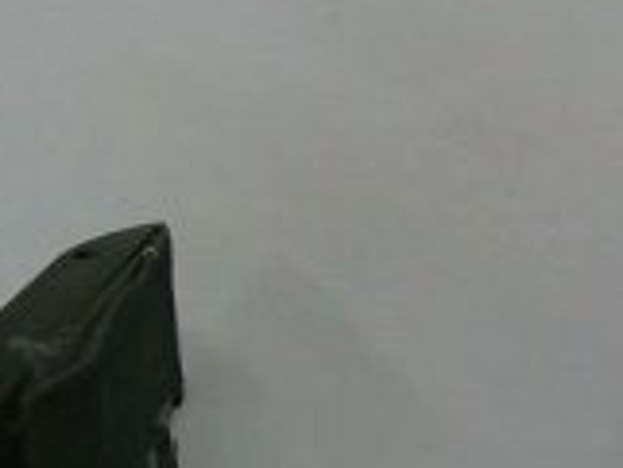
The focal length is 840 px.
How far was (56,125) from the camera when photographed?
127mm

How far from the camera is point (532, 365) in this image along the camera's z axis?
10.3cm

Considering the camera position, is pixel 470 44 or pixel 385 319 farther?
pixel 470 44

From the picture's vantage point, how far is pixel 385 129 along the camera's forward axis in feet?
0.399

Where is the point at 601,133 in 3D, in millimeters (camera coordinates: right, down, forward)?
(42, -15, 118)

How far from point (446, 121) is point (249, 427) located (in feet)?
0.168

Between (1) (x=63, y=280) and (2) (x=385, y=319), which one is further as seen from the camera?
(2) (x=385, y=319)

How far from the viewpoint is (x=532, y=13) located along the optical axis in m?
0.130

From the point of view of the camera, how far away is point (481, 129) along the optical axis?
120 mm

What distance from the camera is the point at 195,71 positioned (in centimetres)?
13.0

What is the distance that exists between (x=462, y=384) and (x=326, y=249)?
1.01 inches

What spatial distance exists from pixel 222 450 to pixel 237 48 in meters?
0.062

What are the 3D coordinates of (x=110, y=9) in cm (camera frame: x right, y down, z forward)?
(-3.1, -3.6, 13.8)

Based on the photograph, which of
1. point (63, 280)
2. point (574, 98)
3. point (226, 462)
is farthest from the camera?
point (574, 98)

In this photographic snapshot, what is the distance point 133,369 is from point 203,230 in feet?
0.133

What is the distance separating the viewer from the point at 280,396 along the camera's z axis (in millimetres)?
104

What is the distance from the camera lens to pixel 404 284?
0.110 meters

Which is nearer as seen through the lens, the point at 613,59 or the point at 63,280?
the point at 63,280

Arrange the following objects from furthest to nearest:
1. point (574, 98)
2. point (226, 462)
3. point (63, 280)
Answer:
point (574, 98), point (226, 462), point (63, 280)

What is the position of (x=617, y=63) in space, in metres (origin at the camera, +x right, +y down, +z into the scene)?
(0.047, -0.026, 0.124)

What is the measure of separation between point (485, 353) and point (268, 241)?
0.032 metres

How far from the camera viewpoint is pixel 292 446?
0.101 meters
